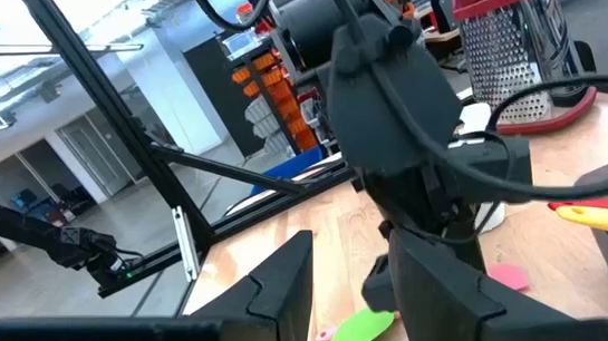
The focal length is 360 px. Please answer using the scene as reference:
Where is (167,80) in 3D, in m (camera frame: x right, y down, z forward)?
(-1.803, -1.188, 4.888)

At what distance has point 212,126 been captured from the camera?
508.0cm

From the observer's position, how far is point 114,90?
65.8 centimetres

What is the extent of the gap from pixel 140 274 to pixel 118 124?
33.0 cm

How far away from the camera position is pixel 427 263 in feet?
0.258

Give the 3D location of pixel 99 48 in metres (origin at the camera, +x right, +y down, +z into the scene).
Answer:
(-2.540, -1.518, 4.609)

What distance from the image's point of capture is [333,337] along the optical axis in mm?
366

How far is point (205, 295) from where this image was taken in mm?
575

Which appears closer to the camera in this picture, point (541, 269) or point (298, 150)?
point (541, 269)

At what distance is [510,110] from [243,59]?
2.199 m

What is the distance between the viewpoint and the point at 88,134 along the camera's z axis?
4948mm

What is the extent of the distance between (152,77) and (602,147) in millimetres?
5175

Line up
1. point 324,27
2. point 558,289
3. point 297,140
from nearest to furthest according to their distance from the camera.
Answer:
point 324,27
point 558,289
point 297,140

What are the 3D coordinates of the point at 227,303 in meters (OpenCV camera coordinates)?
(-0.013, 0.023, 0.062)

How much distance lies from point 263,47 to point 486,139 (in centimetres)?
233.9

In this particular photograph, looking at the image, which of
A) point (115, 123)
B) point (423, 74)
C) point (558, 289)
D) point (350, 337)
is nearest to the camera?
point (423, 74)

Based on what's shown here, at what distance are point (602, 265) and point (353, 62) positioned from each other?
0.283 meters

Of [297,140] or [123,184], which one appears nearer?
[297,140]

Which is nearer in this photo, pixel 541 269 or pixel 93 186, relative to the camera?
pixel 541 269

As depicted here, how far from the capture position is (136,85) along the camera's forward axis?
485.3 centimetres

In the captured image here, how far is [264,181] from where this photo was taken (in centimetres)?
71.0

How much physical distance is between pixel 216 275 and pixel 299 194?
21.7 centimetres

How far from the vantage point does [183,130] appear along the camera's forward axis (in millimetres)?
5040
